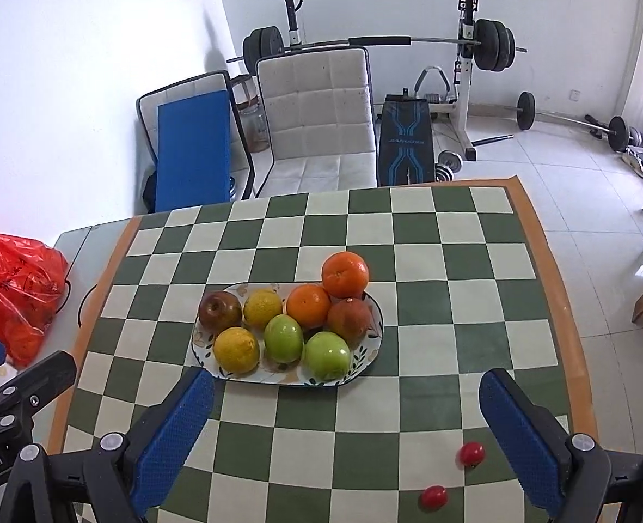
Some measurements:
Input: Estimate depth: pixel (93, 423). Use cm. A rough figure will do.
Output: 41 centimeters
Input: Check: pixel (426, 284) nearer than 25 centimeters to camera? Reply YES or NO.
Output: NO
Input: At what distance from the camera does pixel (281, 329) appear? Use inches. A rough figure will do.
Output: 16 inches
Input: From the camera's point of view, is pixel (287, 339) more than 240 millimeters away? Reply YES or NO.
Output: YES
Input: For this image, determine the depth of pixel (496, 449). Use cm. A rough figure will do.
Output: 32 centimeters
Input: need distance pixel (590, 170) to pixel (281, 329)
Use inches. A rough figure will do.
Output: 90 inches
